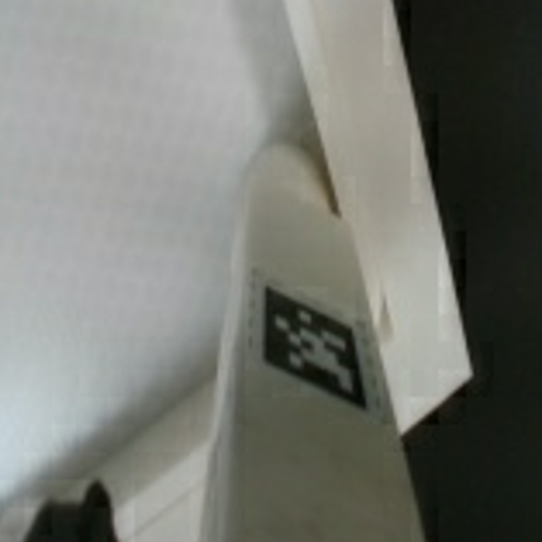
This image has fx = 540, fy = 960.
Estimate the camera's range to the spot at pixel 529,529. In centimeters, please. The depth is 22.3cm.
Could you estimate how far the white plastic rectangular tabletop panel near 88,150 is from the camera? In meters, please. The camera is 0.185m from the white plastic rectangular tabletop panel near 88,150.
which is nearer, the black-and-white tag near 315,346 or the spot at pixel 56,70 The black-and-white tag near 315,346 is closest.
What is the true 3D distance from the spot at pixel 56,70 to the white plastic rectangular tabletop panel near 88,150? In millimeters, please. Best guess: 17mm.
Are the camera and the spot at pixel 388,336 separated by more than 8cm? Yes
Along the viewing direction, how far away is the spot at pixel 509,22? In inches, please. It's 7.1in away.
